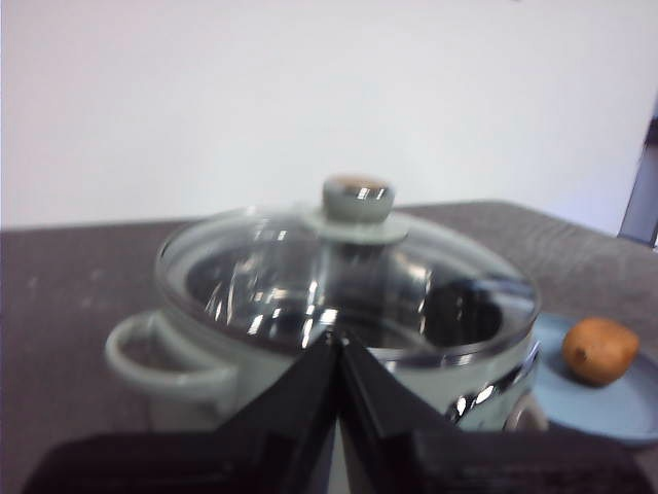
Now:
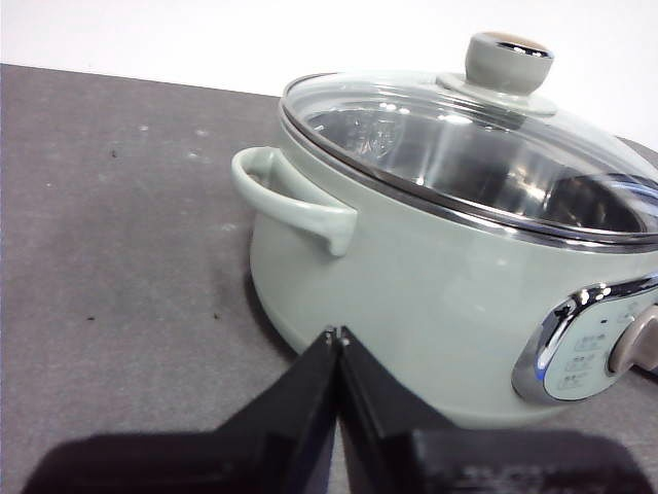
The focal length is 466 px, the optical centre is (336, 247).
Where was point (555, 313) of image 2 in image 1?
hidden
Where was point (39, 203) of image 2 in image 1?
out of view
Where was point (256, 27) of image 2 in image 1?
[143, 161]
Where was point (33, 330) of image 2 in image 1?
out of view
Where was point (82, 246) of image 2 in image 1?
out of view
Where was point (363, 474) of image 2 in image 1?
on the gripper
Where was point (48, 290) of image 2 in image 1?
out of view
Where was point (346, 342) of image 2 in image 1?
on the gripper
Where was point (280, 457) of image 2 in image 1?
on the gripper
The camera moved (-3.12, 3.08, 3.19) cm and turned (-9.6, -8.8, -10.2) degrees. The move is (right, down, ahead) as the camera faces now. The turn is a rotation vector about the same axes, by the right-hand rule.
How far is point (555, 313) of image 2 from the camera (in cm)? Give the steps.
In image 1: hidden, so can't triangulate
Estimated depth ≈ 20.4 cm
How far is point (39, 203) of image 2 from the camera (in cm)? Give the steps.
In image 1: out of view, so can't triangulate
Estimated depth ≈ 37.2 cm
